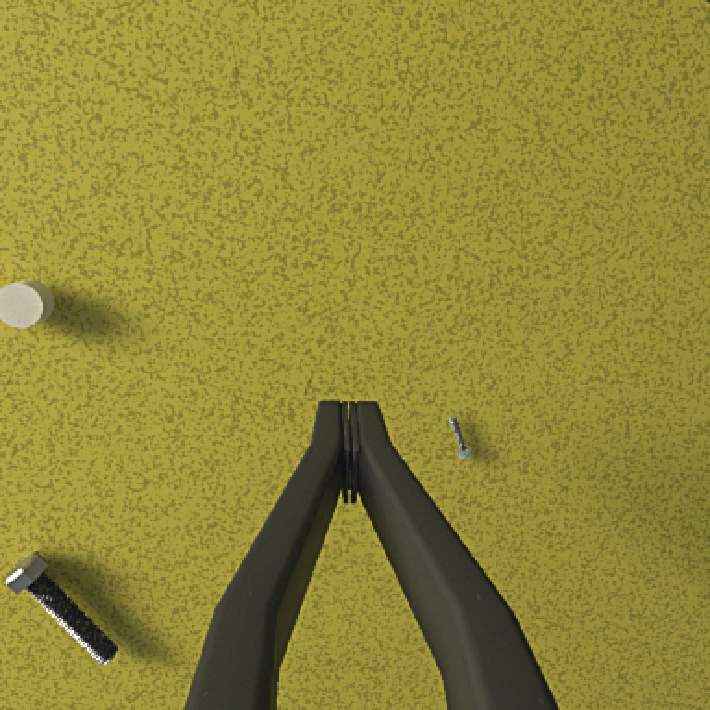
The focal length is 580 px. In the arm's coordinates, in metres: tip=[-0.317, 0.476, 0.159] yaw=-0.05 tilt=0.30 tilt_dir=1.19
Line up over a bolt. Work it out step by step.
Bolt: pixel (463, 446)
Spot straight below the gripper: (325, 377)
Error right in the picture: about 0.062 m
Error up in the picture: about -0.031 m
Picture right, in the arm's axes = (cos(yaw), sin(yaw)) = (cos(-0.05), sin(-0.05)) = (0.999, -0.050)
Picture up, in the arm's axes = (-sin(yaw), cos(yaw)) = (0.050, 0.999)
Move = error right * picture right + error up * picture up = 0.062 * (0.999, -0.050) + (-0.031) * (0.050, 0.999) = (0.060, -0.034) m
Target = tip + move = (-0.317, 0.476) + (0.060, -0.034) = (-0.257, 0.442) m
Distance to move = sqrt(0.060^2 + (-0.034)^2) = 0.069 m
Lined up already (within 0.02 m)? 0.069 >= 0.02, so no
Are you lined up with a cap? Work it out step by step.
Cap: pixel (24, 304)
Spot straight below the gripper: (325, 377)
Error right in the picture: about -0.116 m
Error up in the picture: about 0.033 m
Picture right, in the arm's axes = (cos(yaw), sin(yaw)) = (cos(-0.05), sin(-0.05)) = (0.999, -0.050)
Picture up, in the arm's axes = (-sin(yaw), cos(yaw)) = (0.050, 0.999)
Move = error right * picture right + error up * picture up = -0.116 * (0.999, -0.050) + 0.033 * (0.050, 0.999) = (-0.114, 0.039) m
Target = tip + move = (-0.317, 0.476) + (-0.114, 0.039) = (-0.431, 0.515) m
Distance to move = sqrt((-0.114)^2 + 0.039^2) = 0.120 m
Lined up (within 0.02 m)? 0.120 >= 0.02, so no
